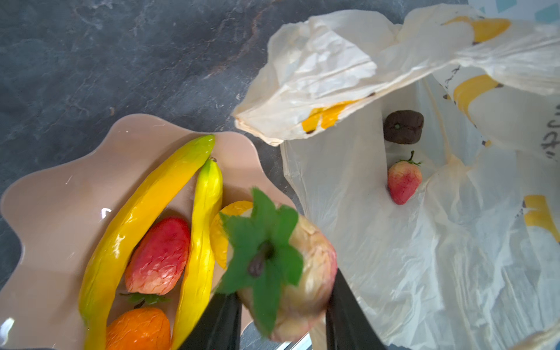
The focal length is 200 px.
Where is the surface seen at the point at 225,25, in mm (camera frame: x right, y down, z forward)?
(-78, -178, 259)

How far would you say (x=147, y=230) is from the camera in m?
0.20

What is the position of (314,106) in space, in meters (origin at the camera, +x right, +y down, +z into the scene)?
(0.018, -0.034, 0.113)

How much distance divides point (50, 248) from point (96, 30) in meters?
0.21

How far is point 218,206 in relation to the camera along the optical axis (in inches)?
8.90

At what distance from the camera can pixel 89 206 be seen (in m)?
0.19

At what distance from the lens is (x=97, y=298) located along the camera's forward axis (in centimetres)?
17.1

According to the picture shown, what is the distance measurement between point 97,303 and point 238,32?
31.4 centimetres

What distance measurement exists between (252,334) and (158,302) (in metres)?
0.14

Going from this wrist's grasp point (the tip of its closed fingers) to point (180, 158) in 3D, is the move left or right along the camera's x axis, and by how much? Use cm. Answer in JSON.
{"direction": "left", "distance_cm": 10.1}

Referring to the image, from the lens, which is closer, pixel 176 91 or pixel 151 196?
pixel 151 196

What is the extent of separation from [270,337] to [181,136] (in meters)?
0.19

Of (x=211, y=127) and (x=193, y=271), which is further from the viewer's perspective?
(x=211, y=127)

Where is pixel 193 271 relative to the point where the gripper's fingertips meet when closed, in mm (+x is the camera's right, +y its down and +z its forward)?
(-101, 57, 127)

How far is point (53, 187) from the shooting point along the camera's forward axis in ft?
0.52

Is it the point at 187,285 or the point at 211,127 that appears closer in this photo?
the point at 187,285

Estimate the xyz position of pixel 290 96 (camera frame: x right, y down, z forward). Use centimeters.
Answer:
(0.4, -3.8, 11.0)

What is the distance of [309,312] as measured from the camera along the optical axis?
6.8cm

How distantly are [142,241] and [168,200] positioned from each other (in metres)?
0.05

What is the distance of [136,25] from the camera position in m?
0.23

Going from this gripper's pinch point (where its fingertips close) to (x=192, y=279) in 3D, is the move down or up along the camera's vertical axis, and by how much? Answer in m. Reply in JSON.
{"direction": "down", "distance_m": 0.065}

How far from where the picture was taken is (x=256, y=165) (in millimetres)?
222

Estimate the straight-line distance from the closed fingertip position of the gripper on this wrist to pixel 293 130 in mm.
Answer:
80

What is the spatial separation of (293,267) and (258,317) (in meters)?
0.02

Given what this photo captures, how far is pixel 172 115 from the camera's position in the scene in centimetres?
24.0
